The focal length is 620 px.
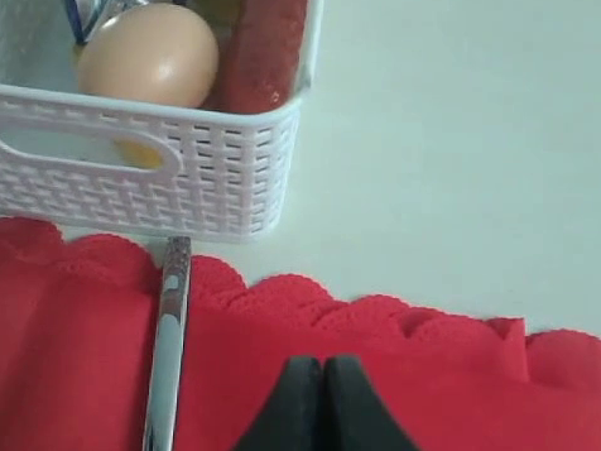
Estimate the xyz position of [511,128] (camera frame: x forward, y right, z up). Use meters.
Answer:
(0.293, 0.100, 0.046)

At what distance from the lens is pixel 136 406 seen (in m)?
0.213

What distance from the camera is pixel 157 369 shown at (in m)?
0.217

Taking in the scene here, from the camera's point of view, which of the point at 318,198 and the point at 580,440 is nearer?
the point at 580,440

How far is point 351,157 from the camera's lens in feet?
0.916

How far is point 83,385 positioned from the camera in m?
0.216

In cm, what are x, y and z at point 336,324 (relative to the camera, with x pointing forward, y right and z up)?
(23.2, 1.3, -3.7)

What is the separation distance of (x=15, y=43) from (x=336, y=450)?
0.268 m

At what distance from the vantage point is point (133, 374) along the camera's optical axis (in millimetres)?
219

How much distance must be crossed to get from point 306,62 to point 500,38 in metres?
0.180

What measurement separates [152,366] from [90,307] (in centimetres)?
3.4

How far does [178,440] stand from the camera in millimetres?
209

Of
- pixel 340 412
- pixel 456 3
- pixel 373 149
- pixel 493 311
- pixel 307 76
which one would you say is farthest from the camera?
pixel 456 3

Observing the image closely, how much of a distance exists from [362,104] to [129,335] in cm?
15.0

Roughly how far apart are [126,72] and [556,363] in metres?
0.182

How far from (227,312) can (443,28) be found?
0.194m

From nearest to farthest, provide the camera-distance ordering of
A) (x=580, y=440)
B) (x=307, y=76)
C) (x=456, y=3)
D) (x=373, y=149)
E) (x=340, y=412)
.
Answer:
(x=340, y=412), (x=307, y=76), (x=580, y=440), (x=373, y=149), (x=456, y=3)

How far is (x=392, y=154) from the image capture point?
281 mm

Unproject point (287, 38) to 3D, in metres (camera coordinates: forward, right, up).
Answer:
(0.220, -0.005, 0.066)

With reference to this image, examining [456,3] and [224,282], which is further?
[456,3]

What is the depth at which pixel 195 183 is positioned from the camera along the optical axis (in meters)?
0.210

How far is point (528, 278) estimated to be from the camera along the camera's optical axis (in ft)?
0.826

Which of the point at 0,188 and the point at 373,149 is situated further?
the point at 373,149
